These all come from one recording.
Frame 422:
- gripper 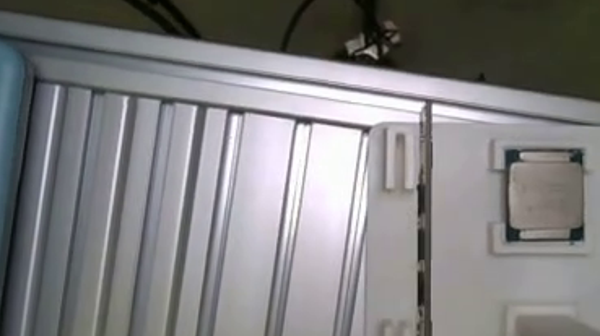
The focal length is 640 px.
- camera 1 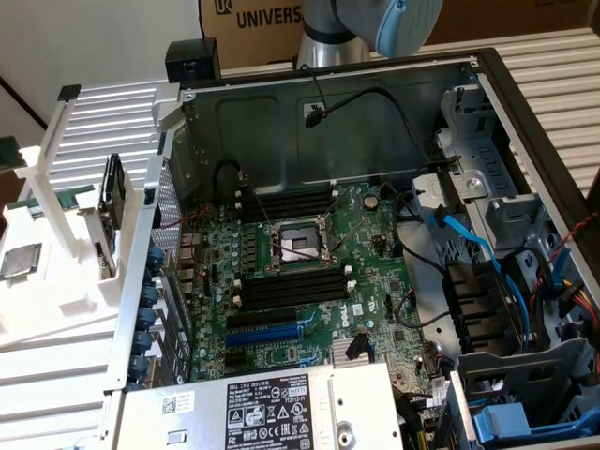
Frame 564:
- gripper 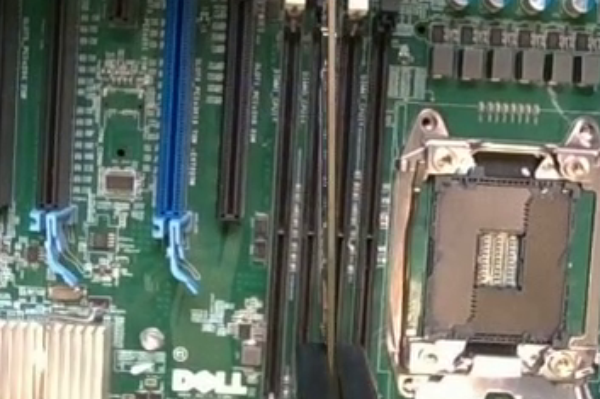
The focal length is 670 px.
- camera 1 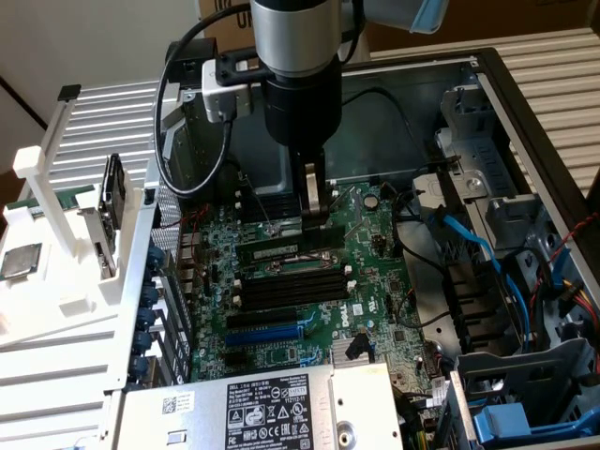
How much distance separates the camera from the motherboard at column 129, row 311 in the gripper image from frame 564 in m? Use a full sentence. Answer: The distance from the camera to the motherboard at column 129, row 311 in the gripper image from frame 564 is 0.238 meters.
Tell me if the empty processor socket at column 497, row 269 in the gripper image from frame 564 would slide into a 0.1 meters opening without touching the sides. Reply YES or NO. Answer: YES
